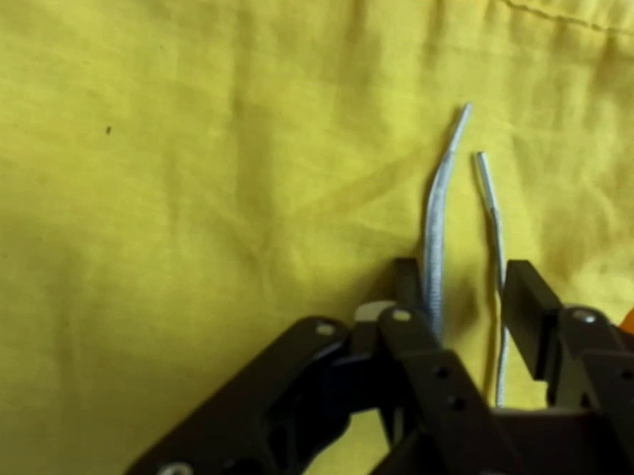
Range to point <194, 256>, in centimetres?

16.4 cm or so.

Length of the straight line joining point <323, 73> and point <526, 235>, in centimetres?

Straight line: 8.5 cm.

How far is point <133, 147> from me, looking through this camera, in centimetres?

That's 16.2 cm.

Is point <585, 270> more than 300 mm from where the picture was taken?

No

